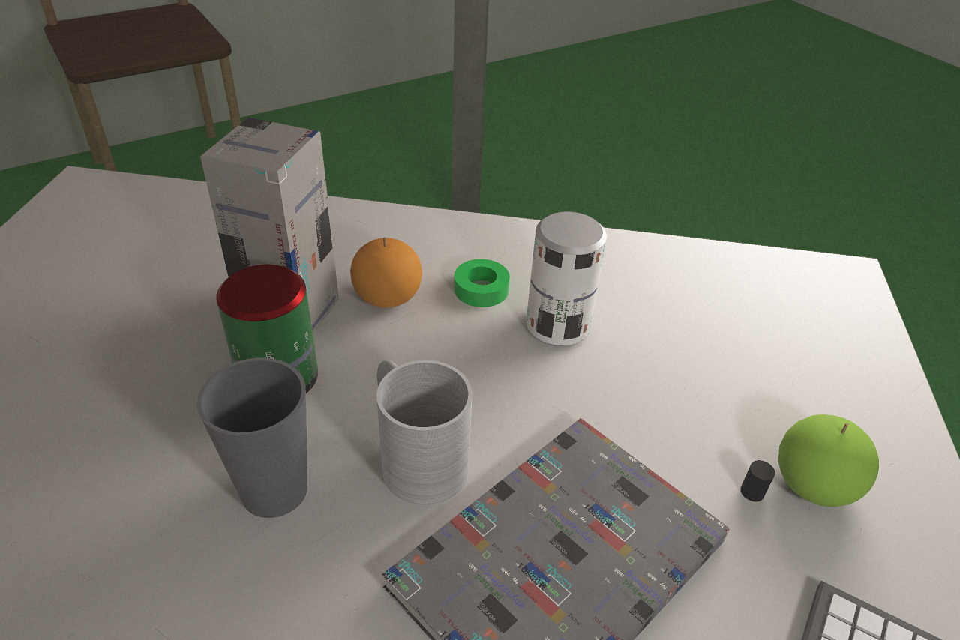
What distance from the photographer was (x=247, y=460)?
1.765ft

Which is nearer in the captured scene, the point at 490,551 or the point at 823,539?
the point at 490,551

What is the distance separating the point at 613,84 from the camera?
315.1 cm

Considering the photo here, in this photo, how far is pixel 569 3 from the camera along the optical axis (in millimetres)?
3313

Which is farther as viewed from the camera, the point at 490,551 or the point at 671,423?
the point at 671,423

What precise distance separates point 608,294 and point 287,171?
14.58 inches

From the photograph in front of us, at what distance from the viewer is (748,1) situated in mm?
3920

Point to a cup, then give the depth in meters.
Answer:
(269, 451), 0.536 meters

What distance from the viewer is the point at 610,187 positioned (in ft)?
8.327

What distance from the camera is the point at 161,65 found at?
2079 millimetres

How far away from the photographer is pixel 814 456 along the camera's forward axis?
1.945 feet

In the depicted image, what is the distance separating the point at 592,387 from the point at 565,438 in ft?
0.285

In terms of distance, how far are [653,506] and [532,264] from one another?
252mm

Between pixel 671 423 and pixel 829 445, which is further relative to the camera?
pixel 671 423

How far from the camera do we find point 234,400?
579 millimetres

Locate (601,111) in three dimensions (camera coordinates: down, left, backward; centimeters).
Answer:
(-81.6, -47.3, -296.1)

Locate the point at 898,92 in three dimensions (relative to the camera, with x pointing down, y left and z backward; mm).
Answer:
(-961, -1766, -3199)

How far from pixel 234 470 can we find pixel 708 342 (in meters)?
0.475
